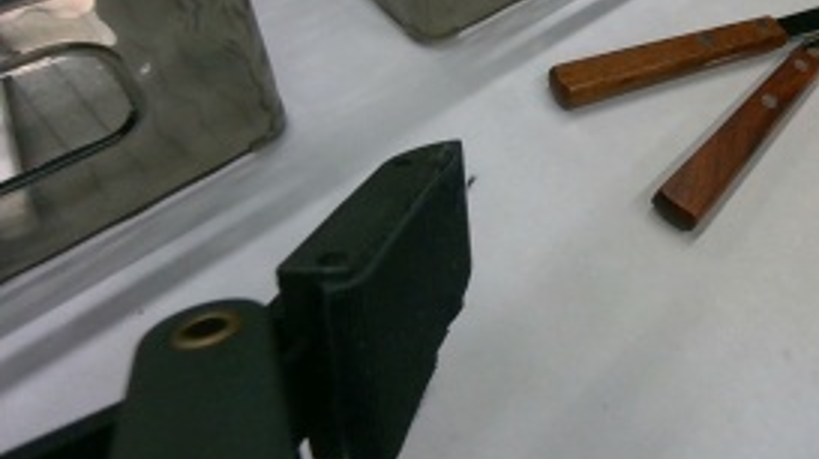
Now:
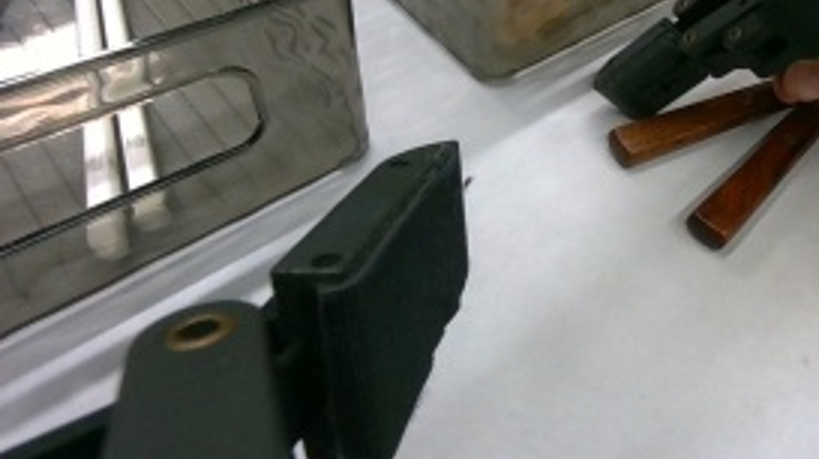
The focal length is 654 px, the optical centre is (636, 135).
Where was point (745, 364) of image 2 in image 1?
[720, 362]
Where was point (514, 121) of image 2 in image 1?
[458, 88]
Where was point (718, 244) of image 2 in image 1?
[688, 225]
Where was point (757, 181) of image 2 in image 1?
[732, 152]
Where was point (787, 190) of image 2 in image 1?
[765, 159]
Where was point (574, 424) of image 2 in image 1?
[528, 442]
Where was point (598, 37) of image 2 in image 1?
out of view
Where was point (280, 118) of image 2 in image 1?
[161, 101]
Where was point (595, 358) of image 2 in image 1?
[551, 364]
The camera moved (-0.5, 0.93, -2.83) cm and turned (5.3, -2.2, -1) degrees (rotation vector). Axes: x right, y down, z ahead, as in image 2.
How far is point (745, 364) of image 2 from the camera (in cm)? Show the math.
Same point in image 1: (720, 362)
Lens distortion: small
Without the rotation = (720, 362) rotated by (-5.3, 2.2, 1) degrees = (745, 436)
Disparity in y = 436 - 364 = 72 px
Pixels from centre = 436 - 135 = 301 px
Depth = (focal length * move down - pixels from centre * move ahead) / disparity = (654 * 0.93 - 301 * (-2.83)) / 72 = (608.22 - (-851.83)) / 72 = 1460.05 / 72 = 20.3 cm
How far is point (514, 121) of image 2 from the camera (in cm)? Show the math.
Same point in image 1: (458, 88)
Lens distortion: small
Without the rotation = (458, 88) rotated by (-5.3, 2.2, 1) degrees = (485, 146)
Disparity in x = 485 - 514 = -29 px
Pixels from centre = 485 - 636 = -151 px
Depth = (focal length * move right - pixels from centre * move ahead) / disparity = (654 * (-0.5) - (-151) * (-2.83)) / (-29) = (-327 - 427.33) / (-29) = -754.33 / (-29) = 26.0 cm
